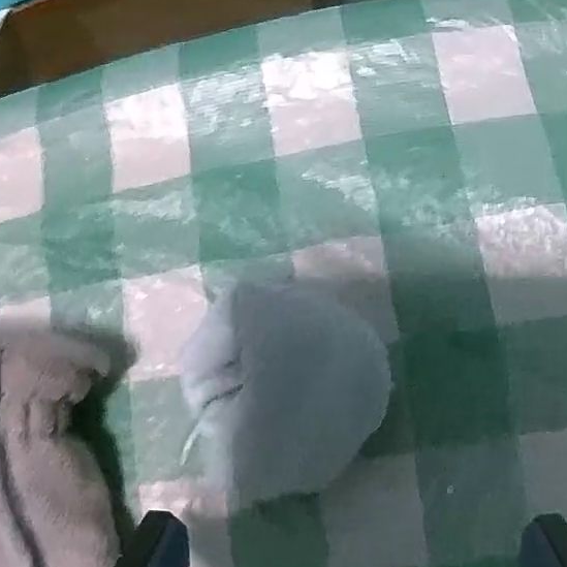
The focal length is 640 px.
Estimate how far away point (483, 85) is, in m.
0.20
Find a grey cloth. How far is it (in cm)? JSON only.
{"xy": [286, 381], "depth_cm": 15.6}
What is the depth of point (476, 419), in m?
0.19
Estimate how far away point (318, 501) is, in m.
0.19
